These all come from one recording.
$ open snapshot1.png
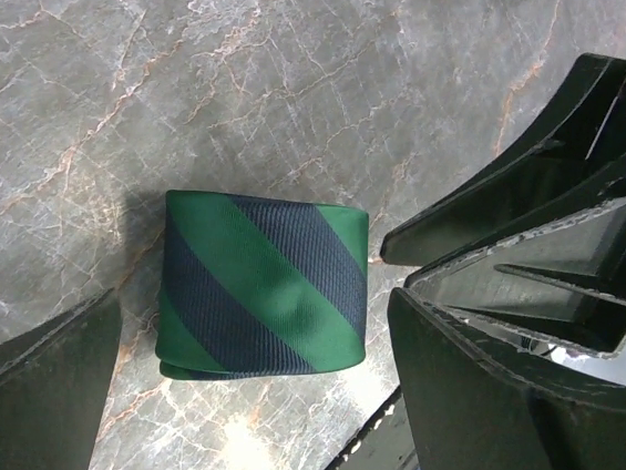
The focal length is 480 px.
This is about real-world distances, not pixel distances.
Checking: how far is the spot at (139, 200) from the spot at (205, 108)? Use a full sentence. The spot at (139, 200) and the spot at (205, 108) are 52 millimeters apart.
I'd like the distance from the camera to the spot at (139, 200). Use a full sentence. In this image, the depth of the spot at (139, 200) is roughly 192 millimeters.
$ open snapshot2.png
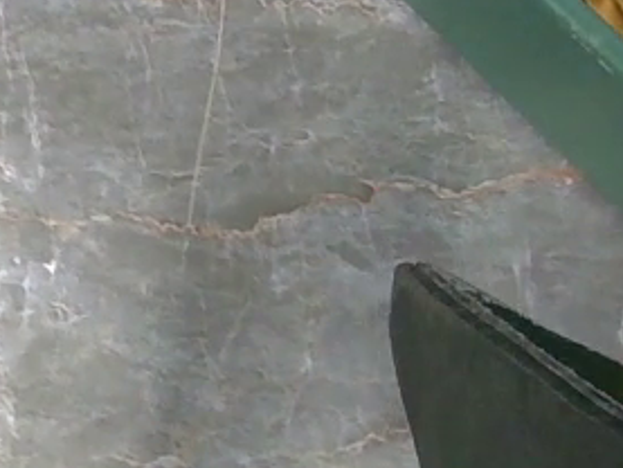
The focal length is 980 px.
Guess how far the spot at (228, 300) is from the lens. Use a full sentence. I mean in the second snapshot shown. The z-distance from the camera to the spot at (228, 300) is 247 millimeters.
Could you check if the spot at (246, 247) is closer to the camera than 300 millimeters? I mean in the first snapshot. Yes.
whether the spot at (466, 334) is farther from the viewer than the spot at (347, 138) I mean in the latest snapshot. No.
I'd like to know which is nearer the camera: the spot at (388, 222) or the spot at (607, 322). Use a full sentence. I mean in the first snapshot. Of the two, the spot at (388, 222) and the spot at (607, 322), the one nearest the camera is the spot at (607, 322).
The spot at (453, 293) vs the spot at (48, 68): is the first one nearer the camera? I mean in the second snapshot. Yes.
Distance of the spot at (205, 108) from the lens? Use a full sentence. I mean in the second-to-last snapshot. In camera coordinates, the spot at (205, 108) has a depth of 210 millimeters.
